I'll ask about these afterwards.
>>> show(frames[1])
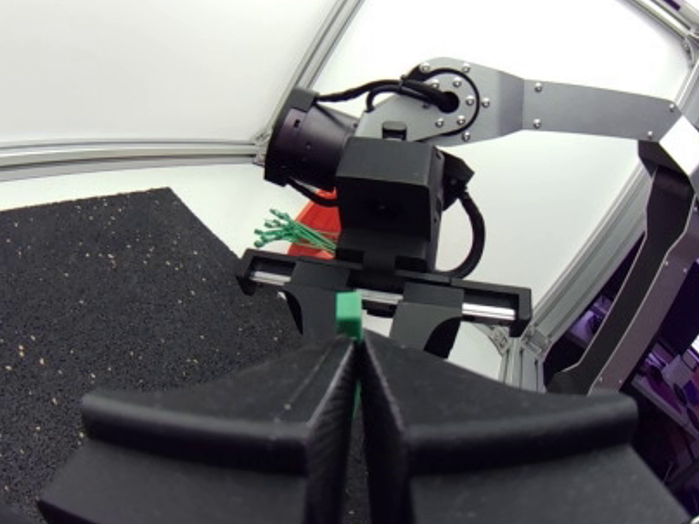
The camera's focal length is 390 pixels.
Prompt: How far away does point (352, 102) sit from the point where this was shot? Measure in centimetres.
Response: 80.6 cm

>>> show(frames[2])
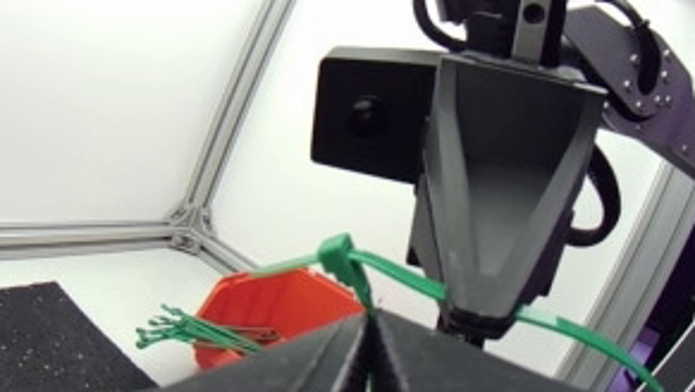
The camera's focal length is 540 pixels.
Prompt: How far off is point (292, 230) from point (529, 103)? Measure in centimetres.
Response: 81.5 cm

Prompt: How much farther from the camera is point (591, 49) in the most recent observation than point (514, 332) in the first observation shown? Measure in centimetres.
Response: 5.1 cm

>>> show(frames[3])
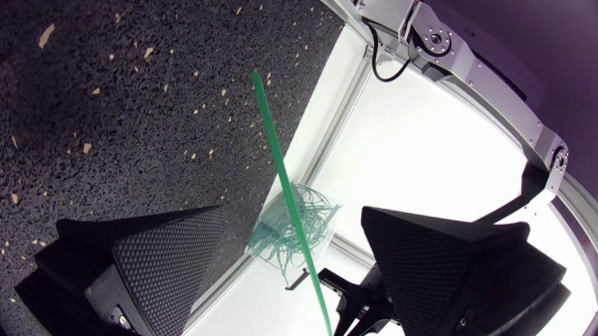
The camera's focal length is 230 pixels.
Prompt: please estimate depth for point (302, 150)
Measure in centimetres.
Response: 56.4 cm

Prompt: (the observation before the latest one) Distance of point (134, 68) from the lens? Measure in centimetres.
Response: 76.5 cm

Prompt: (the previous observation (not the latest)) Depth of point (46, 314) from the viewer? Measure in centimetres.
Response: 56.5 cm

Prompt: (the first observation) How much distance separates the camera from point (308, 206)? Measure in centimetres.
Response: 54.5 cm

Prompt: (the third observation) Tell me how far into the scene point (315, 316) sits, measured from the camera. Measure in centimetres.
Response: 62.7 cm

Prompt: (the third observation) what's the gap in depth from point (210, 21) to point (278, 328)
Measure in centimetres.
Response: 45.2 cm

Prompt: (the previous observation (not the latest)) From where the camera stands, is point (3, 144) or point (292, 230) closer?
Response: point (3, 144)

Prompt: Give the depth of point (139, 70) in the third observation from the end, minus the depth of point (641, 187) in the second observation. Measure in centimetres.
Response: -20.6 cm

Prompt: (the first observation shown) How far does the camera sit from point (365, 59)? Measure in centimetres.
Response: 77.1 cm

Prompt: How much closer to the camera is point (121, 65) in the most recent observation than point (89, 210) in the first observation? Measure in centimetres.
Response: 33.7 cm

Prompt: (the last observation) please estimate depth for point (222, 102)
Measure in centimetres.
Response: 16.3 cm

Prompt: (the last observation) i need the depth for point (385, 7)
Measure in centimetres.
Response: 20.4 cm

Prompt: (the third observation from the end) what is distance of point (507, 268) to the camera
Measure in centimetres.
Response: 75.4 cm

